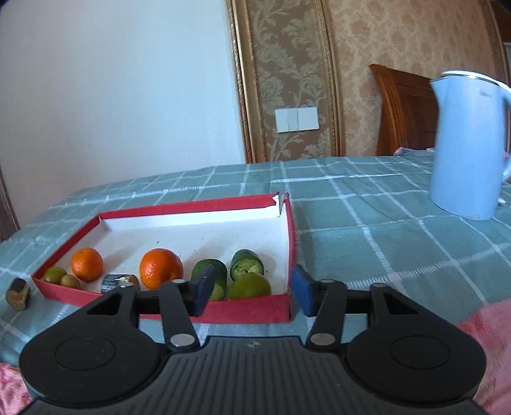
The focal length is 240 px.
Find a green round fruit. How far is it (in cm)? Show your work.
Position in the image: (249, 286)
Opposite edges: (230, 287), (269, 283)
Size in pixels = √((269 - 230)² + (287 - 283)²) = 39 px
True size ≈ 3.0 cm
Depth = focal length · true size / size in pixels = 240 · 3.0 / 39 = 18.5 cm
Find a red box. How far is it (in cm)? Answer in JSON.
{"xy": [215, 228], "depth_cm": 30.7}
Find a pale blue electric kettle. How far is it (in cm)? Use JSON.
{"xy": [456, 172], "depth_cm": 25.7}
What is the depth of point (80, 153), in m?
0.738
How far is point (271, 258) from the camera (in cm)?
23.9
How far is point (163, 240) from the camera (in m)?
0.293
